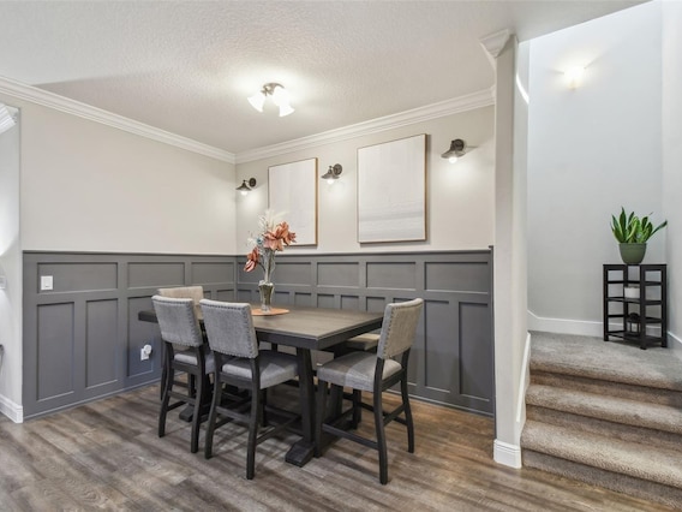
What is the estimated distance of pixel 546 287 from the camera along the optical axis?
3367 mm

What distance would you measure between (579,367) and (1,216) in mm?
4570

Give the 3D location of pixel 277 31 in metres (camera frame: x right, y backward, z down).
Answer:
(-0.37, -2.10, -1.32)

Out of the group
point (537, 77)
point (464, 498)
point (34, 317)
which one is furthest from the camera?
point (537, 77)

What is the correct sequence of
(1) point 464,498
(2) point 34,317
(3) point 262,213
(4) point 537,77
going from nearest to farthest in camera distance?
(1) point 464,498 → (2) point 34,317 → (4) point 537,77 → (3) point 262,213

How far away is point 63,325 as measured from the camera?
304 cm

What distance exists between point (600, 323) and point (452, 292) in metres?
1.44

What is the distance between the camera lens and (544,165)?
336cm

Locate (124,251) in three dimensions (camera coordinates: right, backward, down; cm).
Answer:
(-205, -345, -4)

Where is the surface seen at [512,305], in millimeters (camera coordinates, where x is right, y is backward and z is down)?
(1028, -2085, 297)

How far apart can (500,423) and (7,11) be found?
360 cm

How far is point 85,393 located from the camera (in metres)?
3.15

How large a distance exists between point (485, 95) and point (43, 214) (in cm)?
369

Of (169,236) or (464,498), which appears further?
(169,236)

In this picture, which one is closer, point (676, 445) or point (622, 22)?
point (676, 445)

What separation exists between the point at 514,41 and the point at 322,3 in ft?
3.83

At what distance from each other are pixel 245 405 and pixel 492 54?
3.04 meters

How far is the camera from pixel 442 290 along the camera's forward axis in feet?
10.0

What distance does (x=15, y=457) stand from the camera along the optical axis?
2.32m

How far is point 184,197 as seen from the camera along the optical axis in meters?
3.99

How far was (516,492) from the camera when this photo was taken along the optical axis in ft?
6.07

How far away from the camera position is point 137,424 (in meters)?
2.74

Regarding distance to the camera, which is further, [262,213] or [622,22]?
[262,213]
